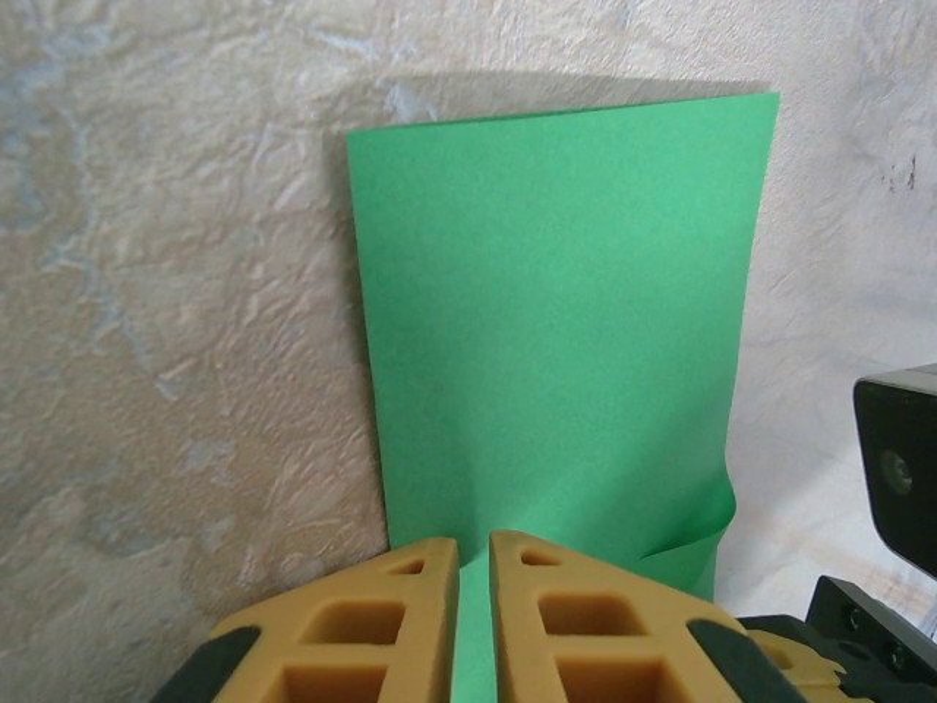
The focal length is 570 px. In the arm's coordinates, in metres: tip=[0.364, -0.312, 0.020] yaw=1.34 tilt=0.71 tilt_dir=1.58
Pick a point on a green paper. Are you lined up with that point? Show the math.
Green paper: at (554, 259)
Going straight down, the gripper lands at: (463, 553)
Offset right in the image ≈ 0.016 m
Offset up in the image ≈ 0.047 m
Image right, in the arm's axes = (cos(yaw), sin(yaw)) = (cos(1.34), sin(1.34)) = (0.229, 0.973)
Image up, in the arm's axes = (-sin(yaw), cos(yaw)) = (-0.973, 0.229)
Move = offset right * image right + offset up * image up = 0.016 * (0.229, 0.973) + 0.047 * (-0.973, 0.229) = (-0.042, 0.026) m
New position = tip + move = (0.364, -0.312) + (-0.042, 0.026) = (0.322, -0.286) m
Distance to move = sqrt((-0.042)^2 + 0.026^2) = 0.049 m
Lined up (within 0.02 m)? 0.049 >= 0.02, so no
